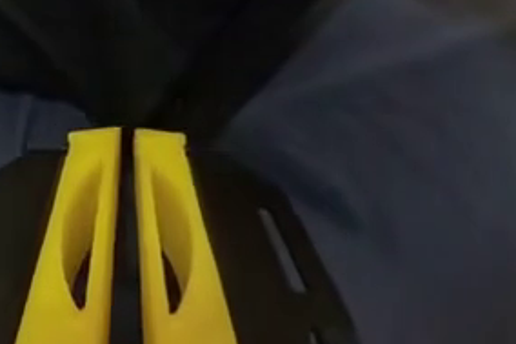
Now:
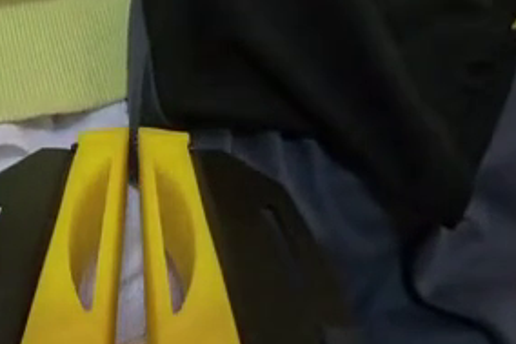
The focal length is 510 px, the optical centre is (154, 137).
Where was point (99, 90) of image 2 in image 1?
out of view
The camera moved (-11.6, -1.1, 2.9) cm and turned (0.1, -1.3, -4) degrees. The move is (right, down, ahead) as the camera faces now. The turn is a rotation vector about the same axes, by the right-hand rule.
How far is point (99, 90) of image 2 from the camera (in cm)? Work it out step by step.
In image 1: out of view, so can't triangulate
Depth by eye ≈ 19.6 cm
